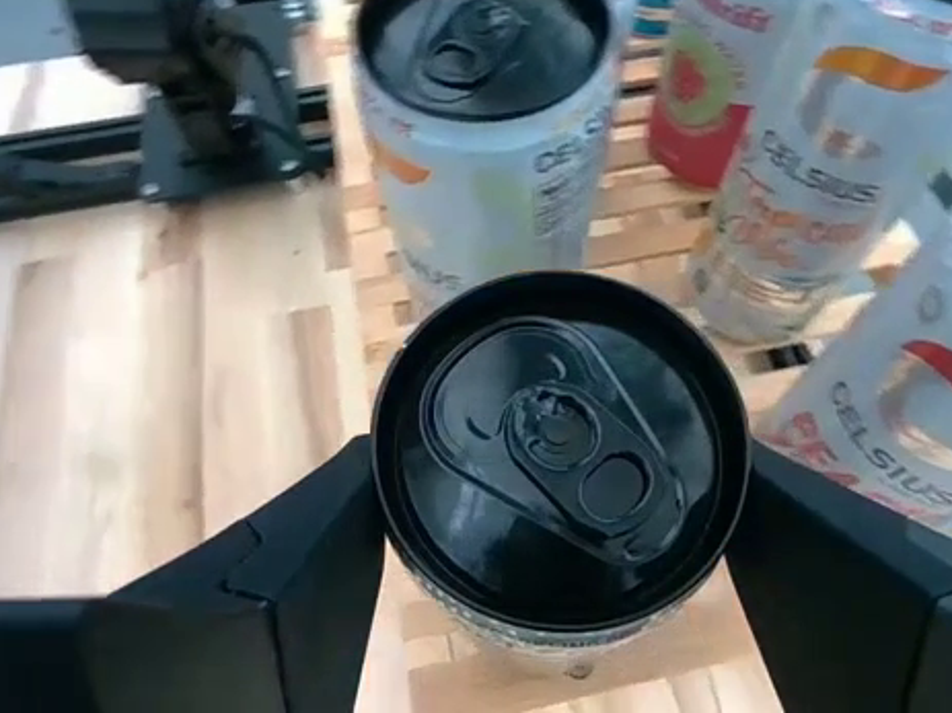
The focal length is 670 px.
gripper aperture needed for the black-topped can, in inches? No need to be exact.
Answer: Probably around 2 inches.
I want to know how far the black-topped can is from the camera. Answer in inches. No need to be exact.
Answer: I'd estimate 4 inches.
